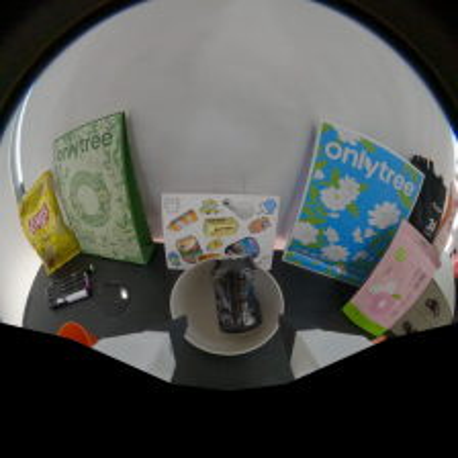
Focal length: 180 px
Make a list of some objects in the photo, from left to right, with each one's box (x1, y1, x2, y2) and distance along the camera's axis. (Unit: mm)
- green floral box: [53, 112, 153, 264], 236 mm
- white bowl: [170, 260, 284, 356], 253 mm
- black plastic pouch: [213, 256, 262, 333], 209 mm
- blue floral box: [282, 123, 423, 286], 210 mm

